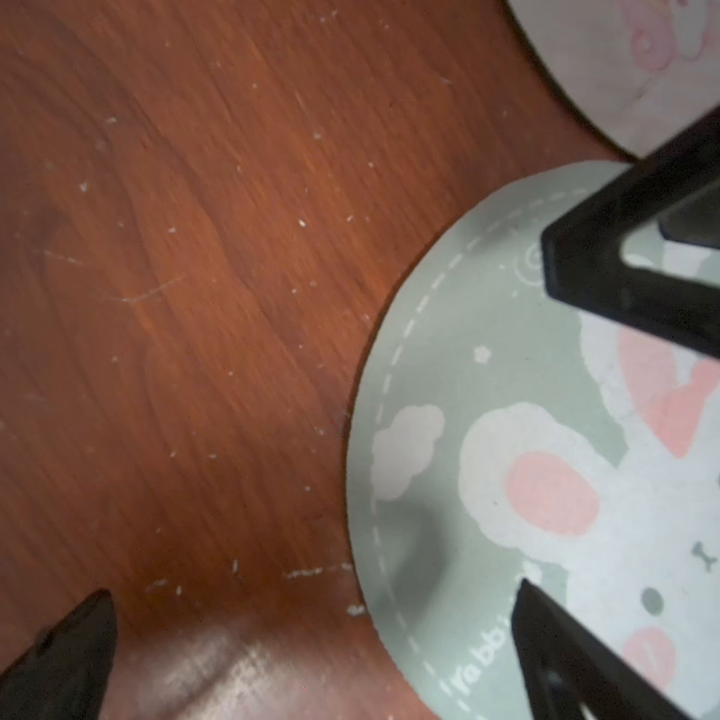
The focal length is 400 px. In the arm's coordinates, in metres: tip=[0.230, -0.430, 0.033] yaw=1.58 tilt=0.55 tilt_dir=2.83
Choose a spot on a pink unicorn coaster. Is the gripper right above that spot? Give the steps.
Pink unicorn coaster: at (654, 63)
Where the gripper would land: (307, 567)
Offset right in the image ≈ 0.114 m
Offset up in the image ≈ 0.146 m
Image right, in the arm's axes = (cos(yaw), sin(yaw)) = (cos(1.58), sin(1.58)) = (-0.009, 1.000)
Image up, in the arm's axes = (-sin(yaw), cos(yaw)) = (-1.000, -0.009)
Move = offset right * image right + offset up * image up = 0.114 * (-0.009, 1.000) + 0.146 * (-1.000, -0.009) = (-0.147, 0.113) m
Target = tip + move = (0.230, -0.430) + (-0.147, 0.113) = (0.083, -0.317) m
Distance to move = sqrt((-0.147)^2 + 0.113^2) = 0.185 m
Lined up (within 0.02 m)? 0.185 >= 0.02, so no
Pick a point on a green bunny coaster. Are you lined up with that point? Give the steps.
Green bunny coaster: at (561, 500)
Where the gripper would land: (307, 567)
Offset right in the image ≈ 0.078 m
Offset up in the image ≈ 0.013 m
Image right, in the arm's axes = (cos(yaw), sin(yaw)) = (cos(1.58), sin(1.58)) = (-0.009, 1.000)
Image up, in the arm's axes = (-sin(yaw), cos(yaw)) = (-1.000, -0.009)
Move = offset right * image right + offset up * image up = 0.078 * (-0.009, 1.000) + 0.013 * (-1.000, -0.009) = (-0.014, 0.078) m
Target = tip + move = (0.230, -0.430) + (-0.014, 0.078) = (0.216, -0.352) m
Distance to move = sqrt((-0.014)^2 + 0.078^2) = 0.079 m
Lined up (within 0.02 m)? 0.079 >= 0.02, so no
